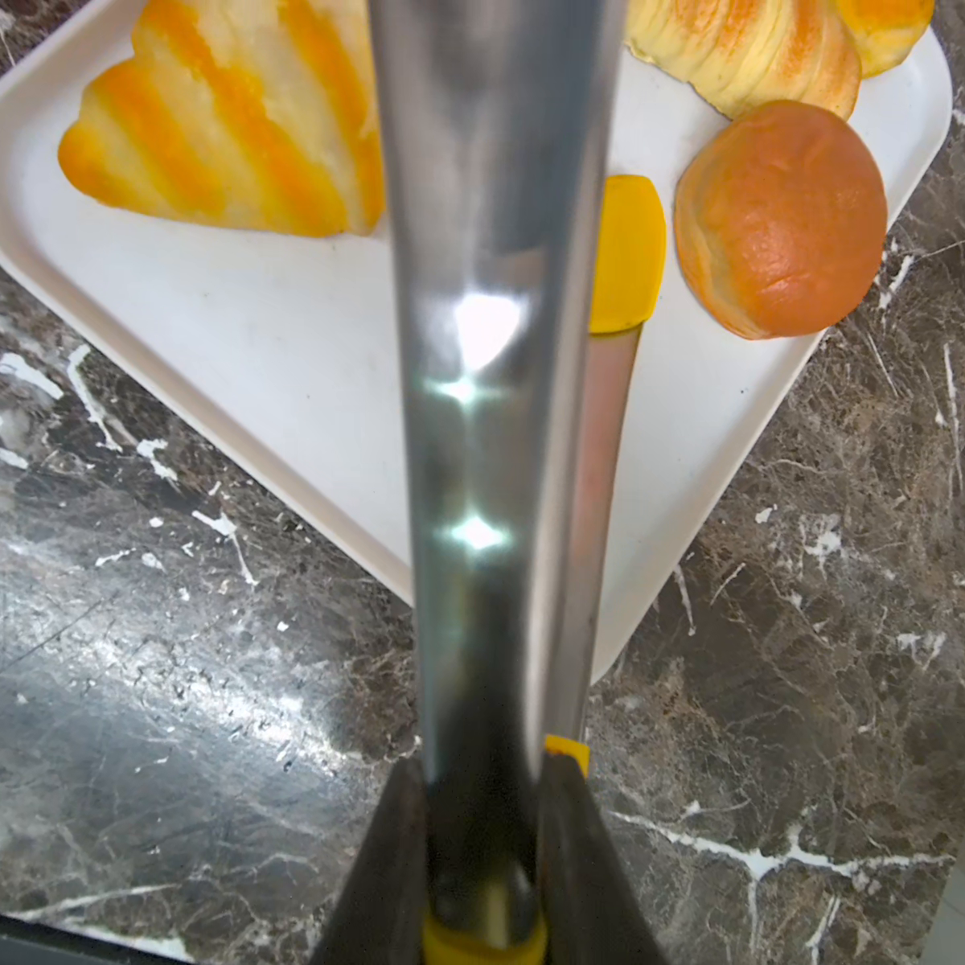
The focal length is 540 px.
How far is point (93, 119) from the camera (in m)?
0.147
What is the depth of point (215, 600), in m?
0.186
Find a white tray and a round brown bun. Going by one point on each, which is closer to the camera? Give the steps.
White tray: pixel (244, 323), depth ≈ 18.4 cm
Round brown bun: pixel (781, 192), depth ≈ 21.6 cm
Compare the depths: 18.4 < 21.6
Closer to the camera: white tray
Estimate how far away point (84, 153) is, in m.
0.150
